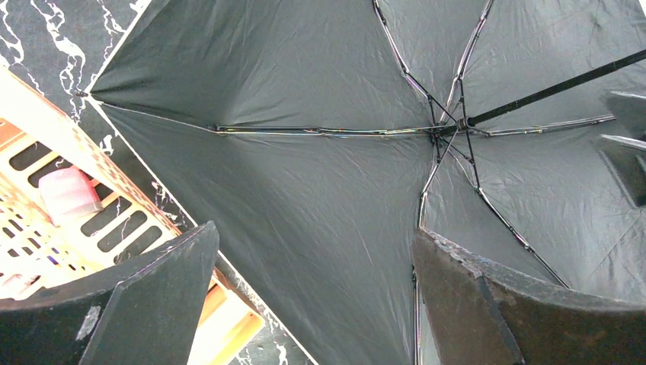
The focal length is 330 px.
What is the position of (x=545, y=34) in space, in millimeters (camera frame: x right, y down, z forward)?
(412, -273, 586)

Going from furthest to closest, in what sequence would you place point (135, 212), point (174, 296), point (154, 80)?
point (135, 212)
point (154, 80)
point (174, 296)

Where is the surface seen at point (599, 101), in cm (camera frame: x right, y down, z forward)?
(53.6, -16.0, 61.7)

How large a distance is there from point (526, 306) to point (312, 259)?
0.856ft

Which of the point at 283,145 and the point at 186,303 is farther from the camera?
the point at 283,145

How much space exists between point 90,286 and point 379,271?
352 millimetres

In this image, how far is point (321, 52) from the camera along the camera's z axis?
0.416 meters

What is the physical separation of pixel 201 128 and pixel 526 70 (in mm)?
588

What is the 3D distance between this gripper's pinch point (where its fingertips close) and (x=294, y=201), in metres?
0.201

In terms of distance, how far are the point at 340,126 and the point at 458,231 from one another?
10.40 inches

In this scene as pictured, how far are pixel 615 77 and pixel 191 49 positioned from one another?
0.737 metres

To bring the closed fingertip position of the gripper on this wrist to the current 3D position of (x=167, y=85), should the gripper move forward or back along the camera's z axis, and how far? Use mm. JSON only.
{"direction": "forward", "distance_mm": 108}

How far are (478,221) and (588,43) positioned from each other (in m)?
0.385

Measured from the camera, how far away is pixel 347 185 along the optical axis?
17.57 inches

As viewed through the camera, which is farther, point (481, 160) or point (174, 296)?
point (481, 160)

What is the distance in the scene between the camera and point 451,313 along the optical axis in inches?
3.79

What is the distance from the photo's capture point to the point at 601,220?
67.0 cm

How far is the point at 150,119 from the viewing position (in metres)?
0.242

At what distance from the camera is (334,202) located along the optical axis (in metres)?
0.404

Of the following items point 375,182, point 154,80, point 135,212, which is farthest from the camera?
point 375,182

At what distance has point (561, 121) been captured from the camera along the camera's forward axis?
63.9cm

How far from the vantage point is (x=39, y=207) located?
337mm

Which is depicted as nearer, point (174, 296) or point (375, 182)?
point (174, 296)

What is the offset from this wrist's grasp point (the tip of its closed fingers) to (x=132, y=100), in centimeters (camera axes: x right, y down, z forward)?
(-12.8, -7.8, 8.0)

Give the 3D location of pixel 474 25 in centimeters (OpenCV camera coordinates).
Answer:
(26.9, -27.5, 55.9)

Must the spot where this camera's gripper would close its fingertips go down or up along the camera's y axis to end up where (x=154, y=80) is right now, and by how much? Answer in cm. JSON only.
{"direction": "up", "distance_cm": 9.6}

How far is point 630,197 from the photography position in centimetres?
32.3
